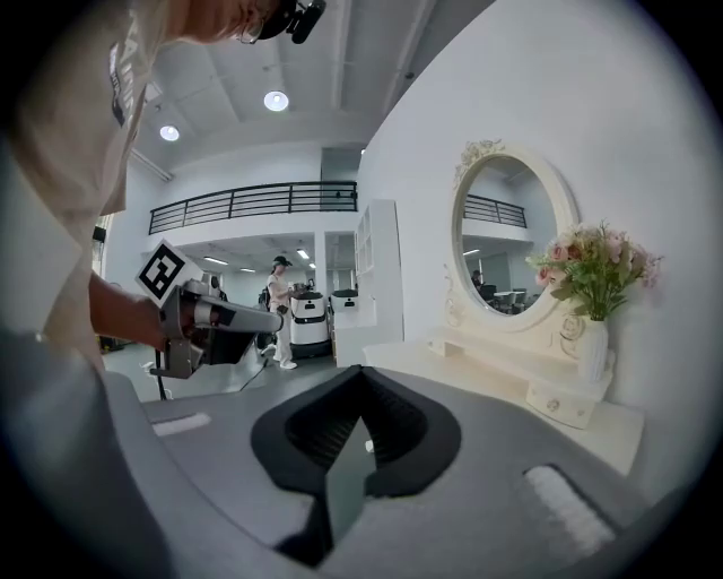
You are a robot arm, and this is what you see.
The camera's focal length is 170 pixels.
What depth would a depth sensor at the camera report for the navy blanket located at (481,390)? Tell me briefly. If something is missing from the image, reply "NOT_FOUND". NOT_FOUND
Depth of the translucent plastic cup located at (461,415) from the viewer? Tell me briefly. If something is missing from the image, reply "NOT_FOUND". NOT_FOUND
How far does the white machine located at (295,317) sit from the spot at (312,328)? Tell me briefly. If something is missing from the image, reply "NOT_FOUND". About 0.30 metres.
